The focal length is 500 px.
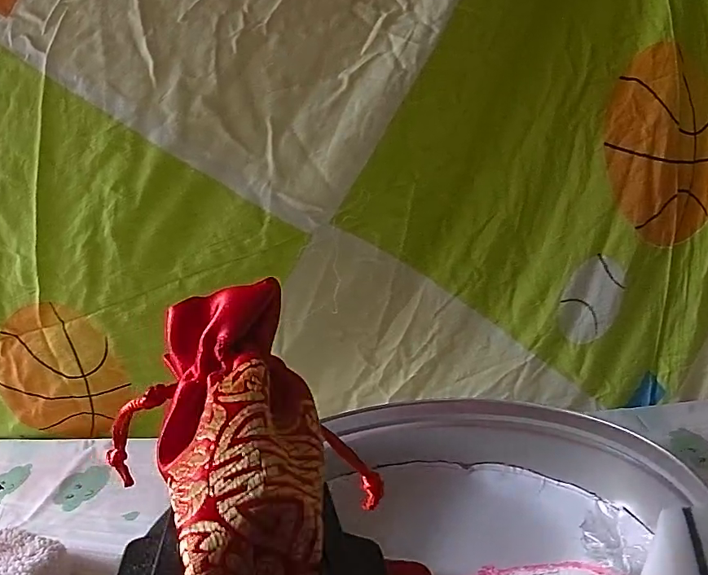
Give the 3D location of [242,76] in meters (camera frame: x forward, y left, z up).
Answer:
(0.323, 0.070, 0.150)

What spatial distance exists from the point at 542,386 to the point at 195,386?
345 mm

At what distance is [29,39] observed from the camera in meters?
0.307

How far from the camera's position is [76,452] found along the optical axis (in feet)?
1.311

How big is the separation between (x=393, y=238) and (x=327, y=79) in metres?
0.124

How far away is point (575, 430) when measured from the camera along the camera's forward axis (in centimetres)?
27.0

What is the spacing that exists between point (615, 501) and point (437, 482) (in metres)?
0.117

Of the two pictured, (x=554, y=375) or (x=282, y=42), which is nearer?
(x=282, y=42)

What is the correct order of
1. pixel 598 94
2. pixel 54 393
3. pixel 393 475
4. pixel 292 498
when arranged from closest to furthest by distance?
pixel 292 498
pixel 393 475
pixel 598 94
pixel 54 393

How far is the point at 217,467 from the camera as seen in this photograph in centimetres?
9.1

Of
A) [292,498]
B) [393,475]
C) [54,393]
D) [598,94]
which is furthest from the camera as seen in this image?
[54,393]

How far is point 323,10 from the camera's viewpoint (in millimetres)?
314

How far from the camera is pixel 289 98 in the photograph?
0.329 m

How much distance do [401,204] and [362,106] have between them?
76 mm

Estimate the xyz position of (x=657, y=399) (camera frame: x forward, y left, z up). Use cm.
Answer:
(38.9, -28.2, -8.6)

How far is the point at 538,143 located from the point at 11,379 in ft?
1.636

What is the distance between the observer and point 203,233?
1.156 ft

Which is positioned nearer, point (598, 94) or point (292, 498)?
point (292, 498)

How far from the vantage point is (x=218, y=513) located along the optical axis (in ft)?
0.273

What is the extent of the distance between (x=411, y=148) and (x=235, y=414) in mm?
283

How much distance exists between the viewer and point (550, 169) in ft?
1.178

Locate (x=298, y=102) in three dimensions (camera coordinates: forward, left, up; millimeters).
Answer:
(330, 33, 129)

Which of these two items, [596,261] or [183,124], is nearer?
[183,124]
